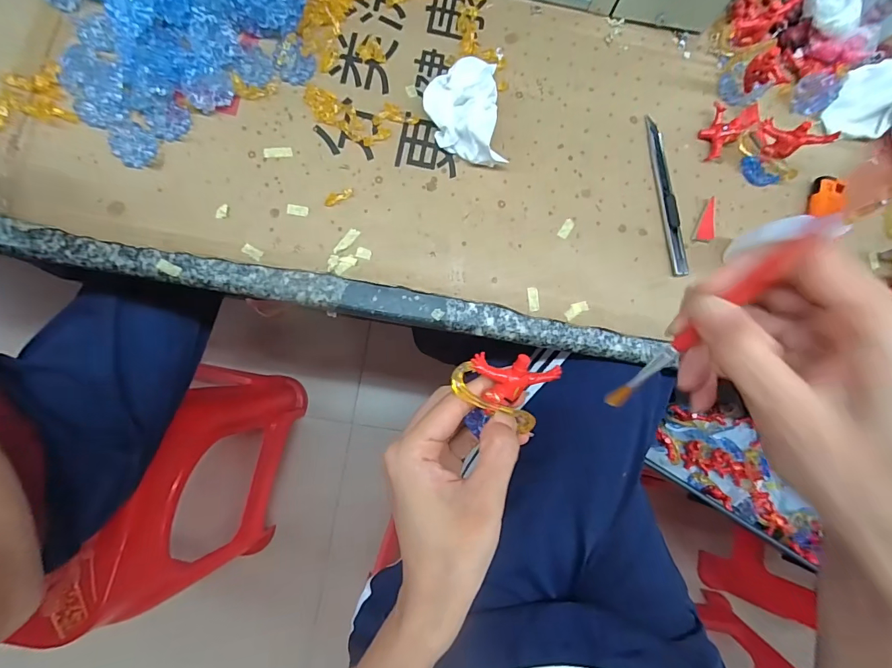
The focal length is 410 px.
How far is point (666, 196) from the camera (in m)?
0.333
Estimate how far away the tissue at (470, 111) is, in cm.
32.2
